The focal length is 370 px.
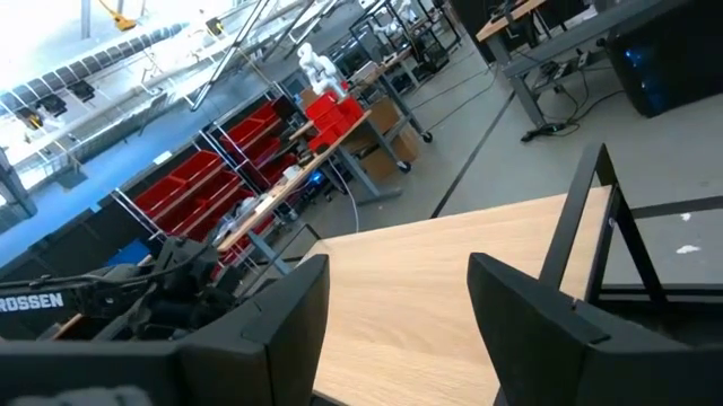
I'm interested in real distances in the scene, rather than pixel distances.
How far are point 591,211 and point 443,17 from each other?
579.1 centimetres

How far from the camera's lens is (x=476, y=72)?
475.0cm

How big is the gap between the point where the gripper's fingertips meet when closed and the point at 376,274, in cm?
25.7

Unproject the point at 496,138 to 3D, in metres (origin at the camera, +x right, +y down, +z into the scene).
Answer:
(1.084, -0.545, 2.965)

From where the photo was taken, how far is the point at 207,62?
174.42 inches

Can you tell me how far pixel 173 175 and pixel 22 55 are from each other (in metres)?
1.505

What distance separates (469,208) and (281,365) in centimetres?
241.7

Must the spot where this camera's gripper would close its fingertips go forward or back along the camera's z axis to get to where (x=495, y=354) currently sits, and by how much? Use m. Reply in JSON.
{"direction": "back", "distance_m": 0.021}

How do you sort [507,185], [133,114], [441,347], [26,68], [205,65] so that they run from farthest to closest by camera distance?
[205,65]
[133,114]
[26,68]
[507,185]
[441,347]

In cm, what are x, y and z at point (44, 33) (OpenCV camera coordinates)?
(-263.5, -142.3, 299.6)

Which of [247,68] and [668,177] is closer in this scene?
[668,177]

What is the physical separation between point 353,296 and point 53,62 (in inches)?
157.01

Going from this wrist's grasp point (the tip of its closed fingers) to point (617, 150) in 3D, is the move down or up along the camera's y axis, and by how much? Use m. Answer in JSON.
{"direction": "up", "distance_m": 0.299}

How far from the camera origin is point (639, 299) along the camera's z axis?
310 millimetres

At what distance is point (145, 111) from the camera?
4017 millimetres

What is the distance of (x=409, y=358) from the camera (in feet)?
0.796

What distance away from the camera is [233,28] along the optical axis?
4506mm

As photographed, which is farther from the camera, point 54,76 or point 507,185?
point 54,76

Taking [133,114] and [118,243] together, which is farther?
[133,114]

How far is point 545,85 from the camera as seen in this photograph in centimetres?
250.6

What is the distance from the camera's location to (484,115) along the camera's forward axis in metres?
3.567

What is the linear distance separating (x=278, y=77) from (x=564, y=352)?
518.0 cm

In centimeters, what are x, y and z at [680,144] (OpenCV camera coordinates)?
(141.3, -26.8, 161.0)

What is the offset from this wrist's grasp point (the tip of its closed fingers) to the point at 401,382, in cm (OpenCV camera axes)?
(1.4, 9.4, 12.1)

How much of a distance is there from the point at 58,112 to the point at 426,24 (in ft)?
14.588

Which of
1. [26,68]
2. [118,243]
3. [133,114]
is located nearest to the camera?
[26,68]

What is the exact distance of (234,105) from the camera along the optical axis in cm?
462.1
